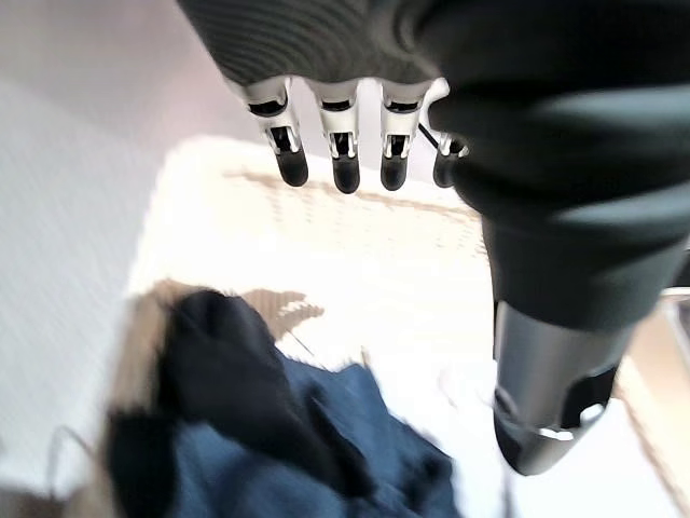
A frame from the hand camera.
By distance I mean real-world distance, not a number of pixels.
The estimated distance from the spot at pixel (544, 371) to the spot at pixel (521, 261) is 3.0 cm.
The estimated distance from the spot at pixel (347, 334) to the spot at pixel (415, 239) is 10.4 cm.
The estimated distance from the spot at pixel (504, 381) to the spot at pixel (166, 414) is 15.6 cm.
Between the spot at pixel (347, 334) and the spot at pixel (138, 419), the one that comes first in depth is the spot at pixel (138, 419).
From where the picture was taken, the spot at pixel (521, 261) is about 6.7 cm away.
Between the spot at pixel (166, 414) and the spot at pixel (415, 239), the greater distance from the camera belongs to the spot at pixel (415, 239).
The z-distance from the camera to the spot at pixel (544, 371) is 7.9 cm.
